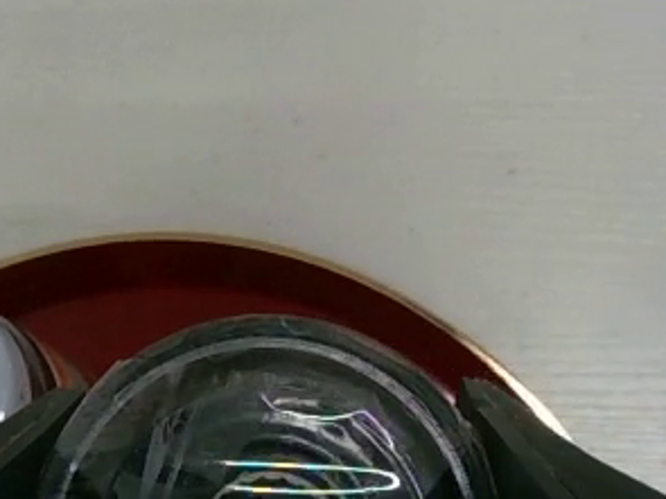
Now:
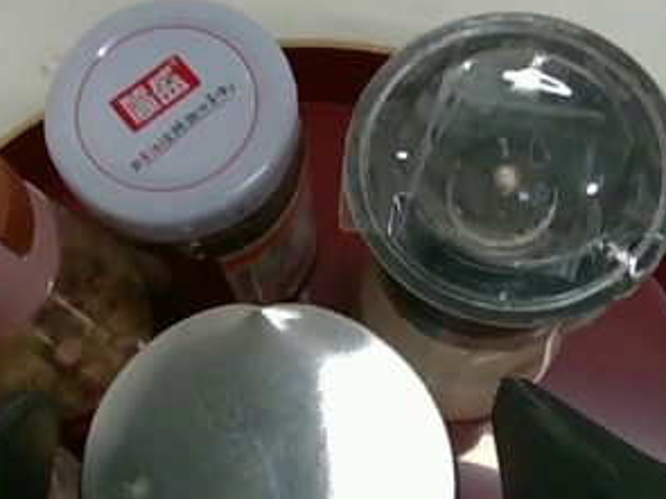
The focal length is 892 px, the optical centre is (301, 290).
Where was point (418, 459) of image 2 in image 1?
out of view
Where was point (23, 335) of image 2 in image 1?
out of view
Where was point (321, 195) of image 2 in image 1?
hidden
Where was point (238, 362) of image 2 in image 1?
out of view
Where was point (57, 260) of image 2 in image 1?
out of view
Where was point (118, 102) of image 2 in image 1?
out of view
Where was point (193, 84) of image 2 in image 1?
out of view
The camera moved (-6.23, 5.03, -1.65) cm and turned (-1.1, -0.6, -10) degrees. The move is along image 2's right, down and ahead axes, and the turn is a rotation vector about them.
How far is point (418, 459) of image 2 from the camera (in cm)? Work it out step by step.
Same point in image 1: out of view, so can't triangulate
Depth by eye: about 13.2 cm
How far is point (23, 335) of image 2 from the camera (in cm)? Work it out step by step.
Same point in image 1: out of view, so can't triangulate
Depth by eye: about 22.1 cm
